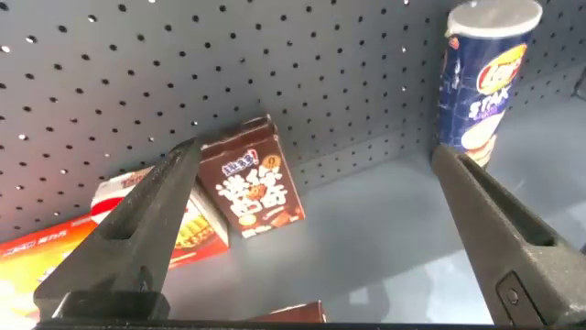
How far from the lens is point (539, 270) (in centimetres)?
7.0

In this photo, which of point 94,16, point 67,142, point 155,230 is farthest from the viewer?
point 67,142

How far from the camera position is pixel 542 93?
454mm

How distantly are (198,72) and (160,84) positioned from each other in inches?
1.48

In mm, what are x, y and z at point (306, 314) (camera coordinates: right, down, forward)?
(8, 85, 176)

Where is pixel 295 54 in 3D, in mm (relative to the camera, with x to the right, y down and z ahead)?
(3, -116, 306)

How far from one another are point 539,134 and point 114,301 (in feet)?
1.774

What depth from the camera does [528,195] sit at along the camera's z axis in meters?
0.363

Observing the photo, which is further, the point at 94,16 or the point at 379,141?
the point at 379,141

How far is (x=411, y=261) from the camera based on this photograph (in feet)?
1.108

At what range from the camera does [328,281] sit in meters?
0.343

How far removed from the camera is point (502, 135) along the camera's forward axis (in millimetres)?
440

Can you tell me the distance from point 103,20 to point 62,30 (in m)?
0.034

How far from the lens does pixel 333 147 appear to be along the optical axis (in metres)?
0.401

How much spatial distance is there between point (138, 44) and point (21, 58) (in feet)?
0.292

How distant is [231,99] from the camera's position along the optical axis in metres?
0.320

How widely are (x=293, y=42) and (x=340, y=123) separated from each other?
121mm

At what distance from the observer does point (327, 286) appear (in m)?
0.340

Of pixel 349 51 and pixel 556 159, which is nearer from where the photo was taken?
pixel 349 51

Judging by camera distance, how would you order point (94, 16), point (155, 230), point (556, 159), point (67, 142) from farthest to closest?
point (556, 159) → point (67, 142) → point (94, 16) → point (155, 230)

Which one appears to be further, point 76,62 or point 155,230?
point 76,62

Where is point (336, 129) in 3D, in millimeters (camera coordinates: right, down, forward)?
(56, -50, 384)

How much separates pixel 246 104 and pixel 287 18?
96 mm
